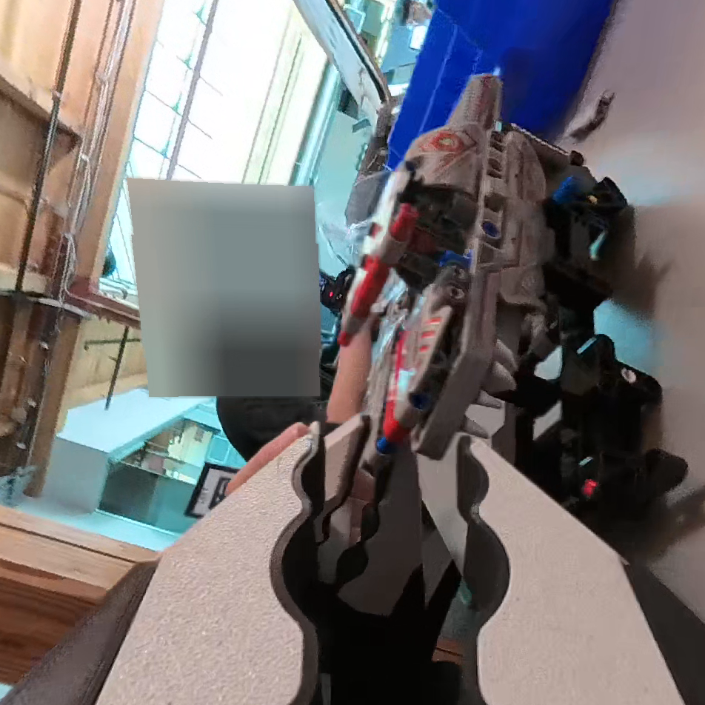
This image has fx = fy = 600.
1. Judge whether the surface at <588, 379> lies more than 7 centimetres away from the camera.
Yes
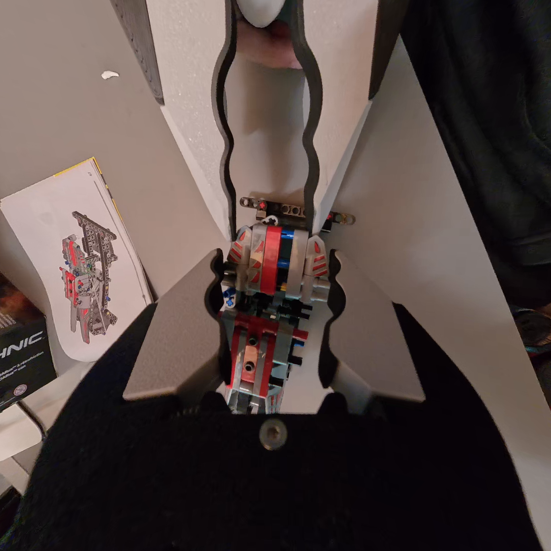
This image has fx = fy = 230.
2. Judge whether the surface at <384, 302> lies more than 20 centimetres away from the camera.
No
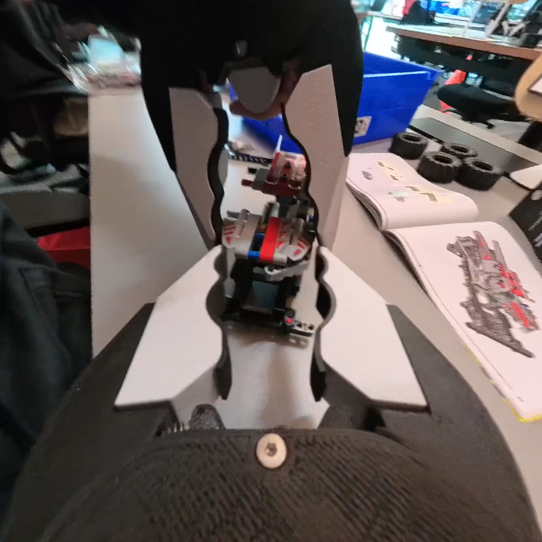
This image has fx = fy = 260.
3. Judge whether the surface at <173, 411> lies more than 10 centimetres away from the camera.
No
